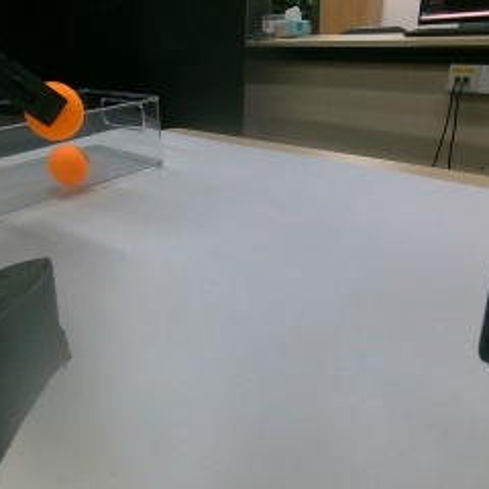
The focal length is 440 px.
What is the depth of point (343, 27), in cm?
193.9
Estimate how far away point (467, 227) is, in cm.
32.7
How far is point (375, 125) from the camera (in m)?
1.571
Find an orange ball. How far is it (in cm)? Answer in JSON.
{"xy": [68, 157], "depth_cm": 41.6}
